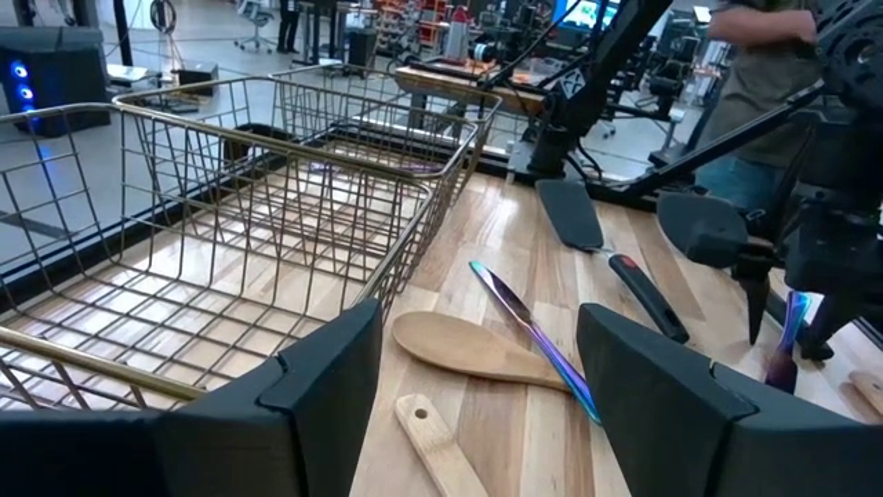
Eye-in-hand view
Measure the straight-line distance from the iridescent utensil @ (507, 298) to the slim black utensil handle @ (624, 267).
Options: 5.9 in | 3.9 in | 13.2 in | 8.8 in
5.9 in

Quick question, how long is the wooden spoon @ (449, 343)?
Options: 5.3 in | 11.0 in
5.3 in

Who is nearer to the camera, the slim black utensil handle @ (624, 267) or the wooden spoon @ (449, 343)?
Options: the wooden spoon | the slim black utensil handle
the wooden spoon

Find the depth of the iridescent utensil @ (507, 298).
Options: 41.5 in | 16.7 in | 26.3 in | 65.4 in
16.7 in

